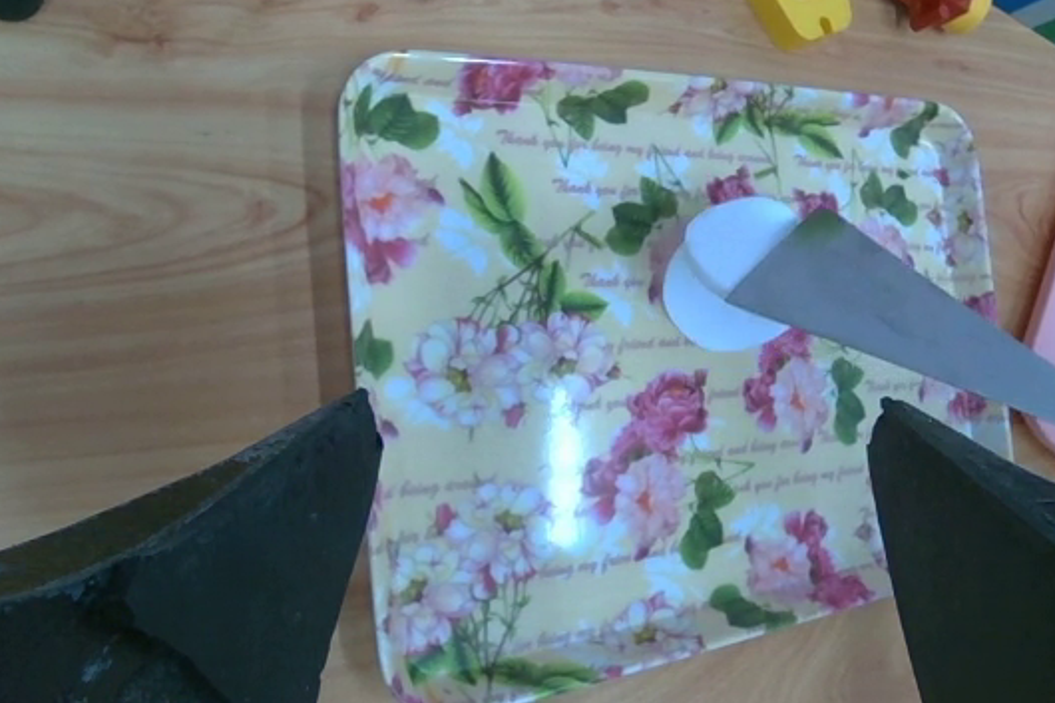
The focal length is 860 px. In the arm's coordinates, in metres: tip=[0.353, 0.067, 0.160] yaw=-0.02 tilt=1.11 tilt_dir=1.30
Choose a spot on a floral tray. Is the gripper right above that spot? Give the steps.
Floral tray: pixel (624, 504)
Where the gripper would land: (413, 428)
Gap right in the picture: about 0.079 m
Gap up in the picture: about -0.025 m
Picture right, in the arm's axes = (cos(yaw), sin(yaw)) = (cos(-0.02), sin(-0.02)) = (1.000, -0.020)
Picture up, in the arm's axes = (-sin(yaw), cos(yaw)) = (0.020, 1.000)
Move = gap right * picture right + gap up * picture up = 0.079 * (1.000, -0.020) + (-0.025) * (0.020, 1.000) = (0.079, -0.027) m
New position = tip + move = (0.353, 0.067) + (0.079, -0.027) = (0.432, 0.040) m
Length of the move = sqrt(0.079^2 + (-0.027)^2) = 0.083 m
Lined up (within 0.02 m)? 0.083 >= 0.02, so no
